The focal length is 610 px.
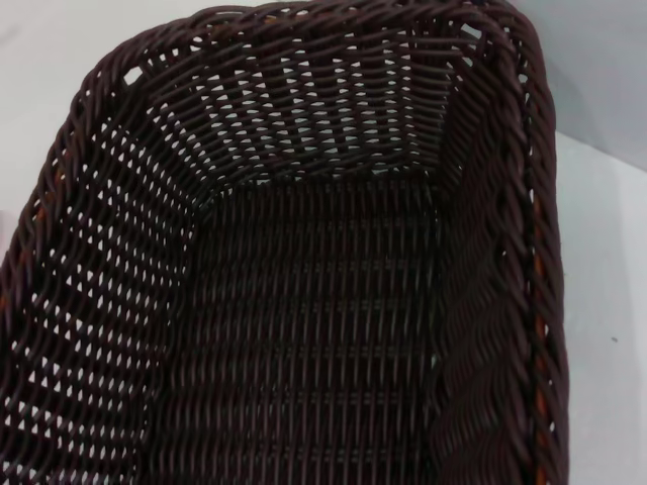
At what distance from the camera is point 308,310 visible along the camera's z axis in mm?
323

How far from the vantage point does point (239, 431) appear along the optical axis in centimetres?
30.0

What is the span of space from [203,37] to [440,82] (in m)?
0.110

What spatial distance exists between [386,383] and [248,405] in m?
0.070

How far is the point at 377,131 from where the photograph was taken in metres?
0.322

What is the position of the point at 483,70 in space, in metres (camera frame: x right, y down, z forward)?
(0.064, -0.072, 0.256)

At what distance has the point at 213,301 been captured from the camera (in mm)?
339

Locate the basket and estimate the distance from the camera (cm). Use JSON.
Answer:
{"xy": [302, 303], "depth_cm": 32.6}

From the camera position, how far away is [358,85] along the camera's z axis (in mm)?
295

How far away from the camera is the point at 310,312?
1.058ft

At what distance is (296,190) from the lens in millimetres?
363

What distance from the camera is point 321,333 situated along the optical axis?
315 mm

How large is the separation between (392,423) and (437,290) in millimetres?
69

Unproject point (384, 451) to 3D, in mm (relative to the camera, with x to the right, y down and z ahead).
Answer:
(25, 95, 281)
